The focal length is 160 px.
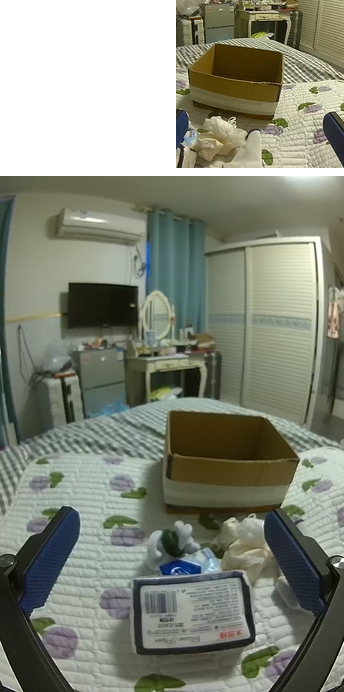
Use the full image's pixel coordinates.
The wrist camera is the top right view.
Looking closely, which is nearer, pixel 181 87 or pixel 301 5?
pixel 181 87

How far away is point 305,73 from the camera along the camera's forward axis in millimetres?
585

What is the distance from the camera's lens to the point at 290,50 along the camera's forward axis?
0.743 meters

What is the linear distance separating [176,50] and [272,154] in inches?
23.17

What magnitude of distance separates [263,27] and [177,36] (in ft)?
4.356

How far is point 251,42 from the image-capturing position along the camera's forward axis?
79.7 cm

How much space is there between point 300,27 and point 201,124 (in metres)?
2.558

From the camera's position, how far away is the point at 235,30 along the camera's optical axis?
2.229m

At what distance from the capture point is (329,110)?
0.372 metres

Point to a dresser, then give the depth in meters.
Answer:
[264, 17], 2.110 meters

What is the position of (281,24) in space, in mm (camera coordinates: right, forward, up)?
(359, 2504, 966)

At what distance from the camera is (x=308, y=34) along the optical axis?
263.1 cm

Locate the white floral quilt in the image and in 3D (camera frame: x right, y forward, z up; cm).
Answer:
[309, 124], at (11.2, 35.4, -9.5)

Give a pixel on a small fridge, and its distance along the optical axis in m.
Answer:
(219, 22), 1.853 m

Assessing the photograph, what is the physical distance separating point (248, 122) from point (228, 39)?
1.825m

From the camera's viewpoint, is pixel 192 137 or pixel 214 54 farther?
pixel 214 54

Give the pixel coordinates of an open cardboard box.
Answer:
[236,79]

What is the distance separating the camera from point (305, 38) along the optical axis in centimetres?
270.8

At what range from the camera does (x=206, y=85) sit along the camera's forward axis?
353mm

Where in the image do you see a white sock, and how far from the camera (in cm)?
(250, 166), 22.8 cm

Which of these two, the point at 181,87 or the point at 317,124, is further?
the point at 181,87

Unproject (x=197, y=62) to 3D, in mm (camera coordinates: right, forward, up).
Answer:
(-157, 386, 52)
